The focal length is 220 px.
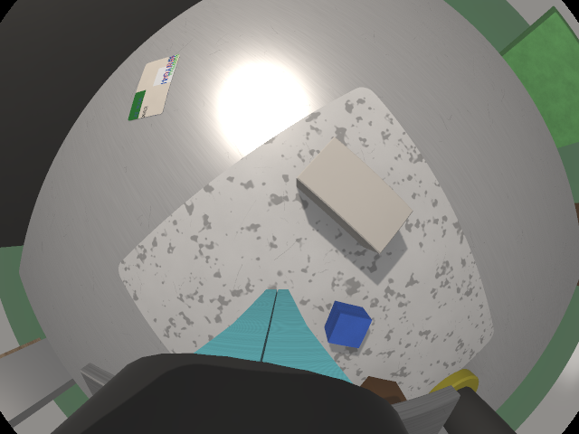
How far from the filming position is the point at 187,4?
0.224 m

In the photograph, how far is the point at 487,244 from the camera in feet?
0.559

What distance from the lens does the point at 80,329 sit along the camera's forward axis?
0.188 meters

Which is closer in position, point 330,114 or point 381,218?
point 381,218

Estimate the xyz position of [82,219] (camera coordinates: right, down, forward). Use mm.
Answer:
(-264, 3, 188)

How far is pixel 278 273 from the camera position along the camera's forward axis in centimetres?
17.7

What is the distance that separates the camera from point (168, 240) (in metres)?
0.181

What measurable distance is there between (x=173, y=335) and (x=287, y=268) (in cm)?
14.4

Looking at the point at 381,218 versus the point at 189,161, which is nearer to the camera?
the point at 381,218

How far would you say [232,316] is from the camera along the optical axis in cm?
17.8

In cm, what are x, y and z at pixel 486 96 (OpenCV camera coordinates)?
(26.3, -16.1, 17.1)

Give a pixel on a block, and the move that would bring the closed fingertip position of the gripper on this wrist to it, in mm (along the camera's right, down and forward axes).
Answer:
[346,325], offset (52, 25, 7)

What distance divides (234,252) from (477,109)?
0.321 metres

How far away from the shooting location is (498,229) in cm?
17.0

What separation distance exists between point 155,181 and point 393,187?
0.224m

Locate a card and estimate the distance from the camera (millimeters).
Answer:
(153, 88), 185 millimeters

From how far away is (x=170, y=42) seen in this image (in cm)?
18.6

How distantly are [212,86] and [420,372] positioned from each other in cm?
38.3

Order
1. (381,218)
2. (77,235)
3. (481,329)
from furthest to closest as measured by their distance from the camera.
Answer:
(77,235) > (481,329) > (381,218)

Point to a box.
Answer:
(354,196)
